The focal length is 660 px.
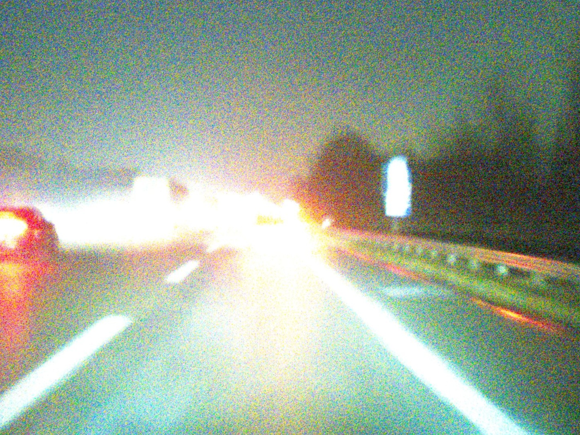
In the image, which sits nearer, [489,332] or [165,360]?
[165,360]

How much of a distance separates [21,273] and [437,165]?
21.2 metres

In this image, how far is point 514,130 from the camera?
23070 mm

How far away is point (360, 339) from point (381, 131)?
81.2ft

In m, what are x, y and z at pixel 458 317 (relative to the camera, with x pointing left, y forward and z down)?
(-2.58, 10.17, 1.47)

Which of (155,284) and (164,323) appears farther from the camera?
(155,284)

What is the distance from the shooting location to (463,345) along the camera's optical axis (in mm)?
8007

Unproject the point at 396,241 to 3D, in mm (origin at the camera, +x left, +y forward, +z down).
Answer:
(-5169, 32120, 1096)

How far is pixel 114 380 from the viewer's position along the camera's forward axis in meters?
6.09

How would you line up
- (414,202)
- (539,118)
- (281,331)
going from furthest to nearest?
1. (414,202)
2. (539,118)
3. (281,331)

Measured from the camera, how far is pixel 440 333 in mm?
8744

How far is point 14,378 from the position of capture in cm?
608

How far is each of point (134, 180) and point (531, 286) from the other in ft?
121

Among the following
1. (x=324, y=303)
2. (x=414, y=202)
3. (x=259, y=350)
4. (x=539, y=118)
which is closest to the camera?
(x=259, y=350)

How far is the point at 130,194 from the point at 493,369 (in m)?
41.8

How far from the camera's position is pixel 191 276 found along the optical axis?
645 inches

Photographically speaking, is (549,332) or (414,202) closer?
(549,332)

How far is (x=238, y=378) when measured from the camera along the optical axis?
20.4 feet

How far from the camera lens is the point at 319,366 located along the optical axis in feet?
22.3

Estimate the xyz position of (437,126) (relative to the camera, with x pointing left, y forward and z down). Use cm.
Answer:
(-703, 3165, -415)

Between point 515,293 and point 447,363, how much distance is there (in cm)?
623

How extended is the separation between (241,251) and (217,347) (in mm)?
14968

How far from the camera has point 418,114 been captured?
31.8 metres
